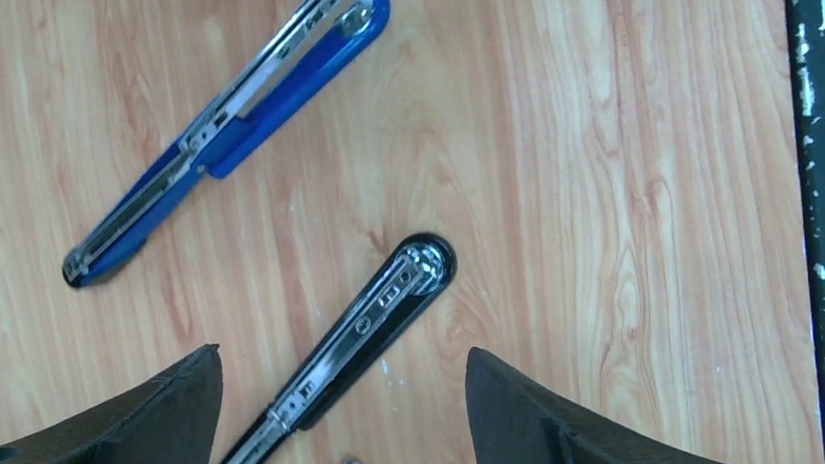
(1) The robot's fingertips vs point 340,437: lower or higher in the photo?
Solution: higher
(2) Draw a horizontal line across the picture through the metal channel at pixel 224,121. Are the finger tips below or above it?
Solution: below
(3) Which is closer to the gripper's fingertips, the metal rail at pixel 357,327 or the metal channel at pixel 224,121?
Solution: the metal rail
